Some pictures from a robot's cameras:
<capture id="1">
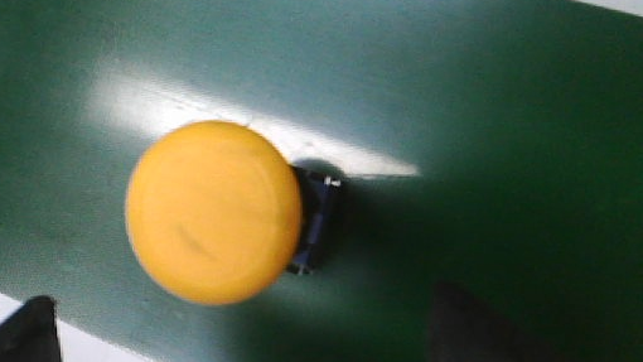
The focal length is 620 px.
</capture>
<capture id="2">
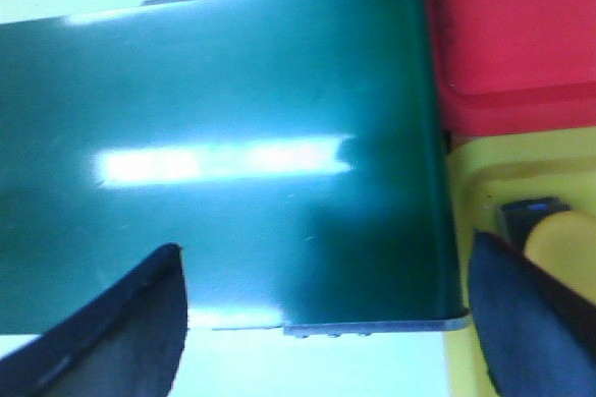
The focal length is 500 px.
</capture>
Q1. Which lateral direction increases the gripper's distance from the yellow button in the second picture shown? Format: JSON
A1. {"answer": "left"}

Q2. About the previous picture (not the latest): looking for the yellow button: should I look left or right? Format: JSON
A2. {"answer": "left"}

